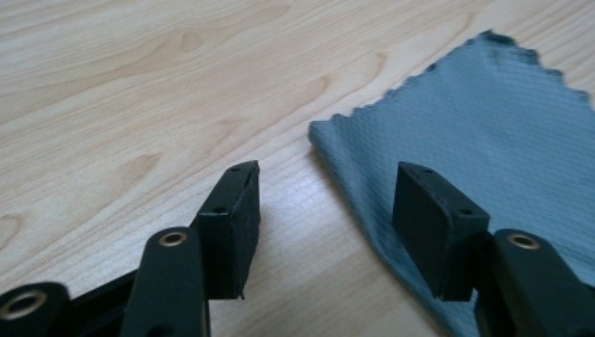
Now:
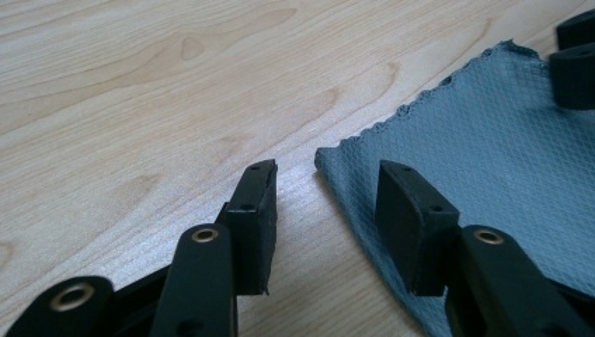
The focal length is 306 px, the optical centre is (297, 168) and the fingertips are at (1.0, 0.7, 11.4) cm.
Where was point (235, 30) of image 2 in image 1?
[232, 25]
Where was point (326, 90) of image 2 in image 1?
[318, 77]
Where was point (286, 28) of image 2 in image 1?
[281, 23]
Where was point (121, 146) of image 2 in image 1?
[125, 129]
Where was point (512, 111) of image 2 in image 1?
[494, 94]
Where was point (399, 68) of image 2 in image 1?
[386, 57]
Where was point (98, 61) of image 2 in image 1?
[104, 53]
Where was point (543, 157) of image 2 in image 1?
[523, 135]
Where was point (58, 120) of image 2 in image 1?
[65, 106]
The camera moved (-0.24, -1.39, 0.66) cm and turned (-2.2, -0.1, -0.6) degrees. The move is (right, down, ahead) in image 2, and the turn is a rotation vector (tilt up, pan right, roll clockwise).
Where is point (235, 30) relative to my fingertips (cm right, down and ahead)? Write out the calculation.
Same point in image 1: (232, 25)
Lens distortion: small
With the camera's turn undone = (232, 25) rotated by (2.2, 0.1, 0.6) degrees = (233, 10)
Shift in y = 10 - 30 = -20 px
Pixels from centre = 10 - 168 = -158 px
Depth = (focal length × move down - pixels from centre × move ahead) / shift = (306 × (-1.39) - (-158) × 0.66) / (-20) = (-425.34 - (-104.28)) / (-20) = -321.06 / (-20) = 16.1 cm
Right of the camera = (x - centre x) × depth / focal length = (235 - 297) × 16.1 / 306 = -3.3 cm
Down from the camera = (y - centre y) × depth / focal length = (30 - 168) × 16.1 / 306 = -7.3 cm
Offset = (right, down, depth) - fingertips = (-3.3, -7.3, 16.1) - (1.0, 0.7, 11.4) = (-4.3, -8.0, 4.7) cm
Between the fingers? no
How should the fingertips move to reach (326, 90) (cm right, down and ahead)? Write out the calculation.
Same point in image 1: (318, 77)
Lens distortion: small
With the camera's turn undone = (318, 77) rotated by (2.2, 0.1, 0.6) degrees = (320, 64)
Shift in y = 64 - 90 = -26 px
Pixels from centre = 64 - 168 = -104 px
Depth = (focal length × move down - pixels from centre × move ahead) / shift = (306 × (-1.39) - (-104) × 0.66) / (-26) = (-425.34 - (-68.64)) / (-26) = -356.7 / (-26) = 13.7 cm
Right of the camera = (x - centre x) × depth / focal length = (326 - 297) × 13.7 / 306 = 1.3 cm
Down from the camera = (y - centre y) × depth / focal length = (90 - 168) × 13.7 / 306 = -3.5 cm
Offset = (right, down, depth) - fingertips = (1.3, -3.5, 13.7) - (1.0, 0.7, 11.4) = (0.3, -4.2, 2.3) cm
Between the fingers? no
